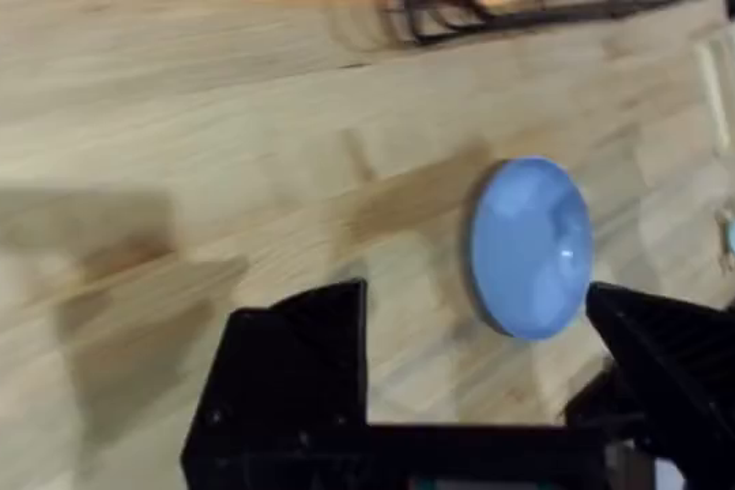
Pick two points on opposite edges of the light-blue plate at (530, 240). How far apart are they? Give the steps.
Real size ≈ 17.7 cm
Edge pixels: (530, 157), (530, 339)
Size in the image = 339 − 157 = 182 px
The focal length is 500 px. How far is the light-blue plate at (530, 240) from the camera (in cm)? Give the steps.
Depth = focal length × real size / size in the image = 500 × 17.7 / 182 = 48.6 cm
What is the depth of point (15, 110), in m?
0.263
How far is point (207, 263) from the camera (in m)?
0.320
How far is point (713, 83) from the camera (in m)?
0.731
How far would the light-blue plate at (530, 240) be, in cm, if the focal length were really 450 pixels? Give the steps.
Depth = focal length × real size / size in the image = 450 × 17.7 / 182 = 43.8 cm
